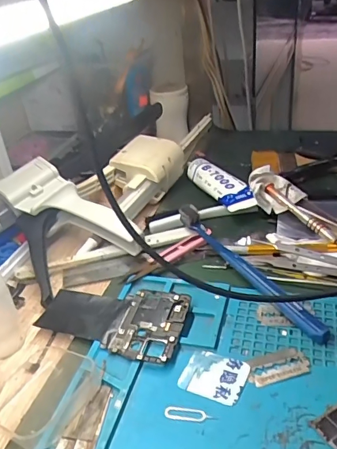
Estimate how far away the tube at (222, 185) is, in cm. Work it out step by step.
Edges: (191, 161), (251, 207)
Real size ~ 8.4 cm
Size in the image = sqrt((251 - 191)**2 + (207 - 161)**2) = 76 px
Focal length ~ 440 px
Distance = focal length * real size / size in the image = 440 * 8.4 / 76 = 48.6 cm
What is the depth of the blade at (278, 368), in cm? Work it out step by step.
Edges: (248, 379), (309, 361)
Real size ~ 4.2 cm
Size in the image = sqrt((309 - 248)**2 + (379 - 361)**2) = 64 px
Distance = focal length * real size / size in the image = 440 * 4.2 / 64 = 28.9 cm
